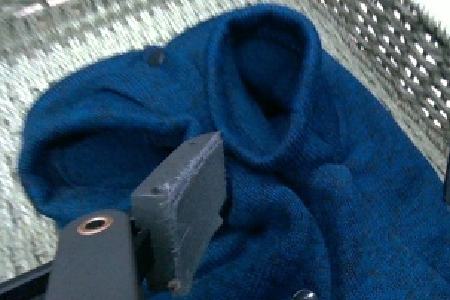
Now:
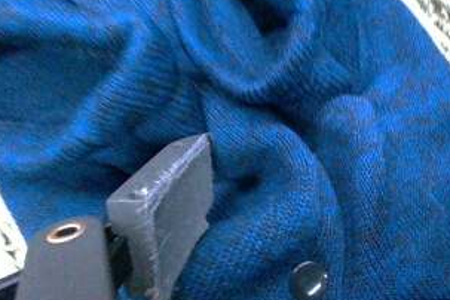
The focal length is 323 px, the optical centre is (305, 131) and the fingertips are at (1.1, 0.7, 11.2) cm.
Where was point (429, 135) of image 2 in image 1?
[396, 193]
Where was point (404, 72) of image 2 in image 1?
[374, 145]
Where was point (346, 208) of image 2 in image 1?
[331, 249]
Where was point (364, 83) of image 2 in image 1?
[344, 154]
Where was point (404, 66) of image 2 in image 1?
[374, 140]
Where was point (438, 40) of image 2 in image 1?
[402, 119]
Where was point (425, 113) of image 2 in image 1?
[391, 176]
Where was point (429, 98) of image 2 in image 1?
[394, 164]
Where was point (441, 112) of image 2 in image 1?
[404, 174]
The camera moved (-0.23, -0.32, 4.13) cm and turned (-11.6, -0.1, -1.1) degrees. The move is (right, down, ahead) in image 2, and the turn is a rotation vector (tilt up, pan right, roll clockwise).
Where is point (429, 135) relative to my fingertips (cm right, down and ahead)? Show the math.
Same point in image 1: (396, 193)
Lens distortion: small
With the camera's turn undone = (396, 193) rotated by (11.6, 0.1, 1.1) degrees = (394, 129)
Disparity in x = 394 - 429 = -35 px
Pixels from centre = 394 - 305 = 89 px
Depth = (focal length * move right - pixels from centre * move ahead) / disparity = (323 * (-0.23) - 89 * 4.13) / (-35) = (-74.29 - 367.57) / (-35) = -441.86 / (-35) = 12.6 cm
Right of the camera = (x - centre x) * depth / focal length = (429 - 305) * 12.6 / 323 = 4.8 cm
Down from the camera = (y - centre y) * depth / focal length = (135 - 131) * 12.6 / 323 = 0.2 cm
Offset = (right, down, depth) - fingertips = (4.8, 0.2, 12.6) - (1.1, 0.7, 11.2) = (3.7, -0.5, 1.4) cm
Between the fingers? maybe
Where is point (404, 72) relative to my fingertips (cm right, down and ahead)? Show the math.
Same point in image 1: (374, 145)
Lens distortion: small
With the camera's turn undone = (374, 145) rotated by (11.6, 0.1, 1.1) degrees = (376, 81)
Disparity in x = 376 - 404 = -28 px
Pixels from centre = 376 - 305 = 71 px
Depth = (focal length * move right - pixels from centre * move ahead) / disparity = (323 * (-0.23) - 71 * 4.13) / (-28) = (-74.29 - 293.23) / (-28) = -367.52 / (-28) = 13.1 cm
Right of the camera = (x - centre x) * depth / focal length = (404 - 305) * 13.1 / 323 = 4.0 cm
Down from the camera = (y - centre y) * depth / focal length = (72 - 131) * 13.1 / 323 = -2.4 cm
Offset = (right, down, depth) - fingertips = (4.0, -2.4, 13.1) - (1.1, 0.7, 11.2) = (2.9, -3.1, 1.9) cm
Between the fingers? no
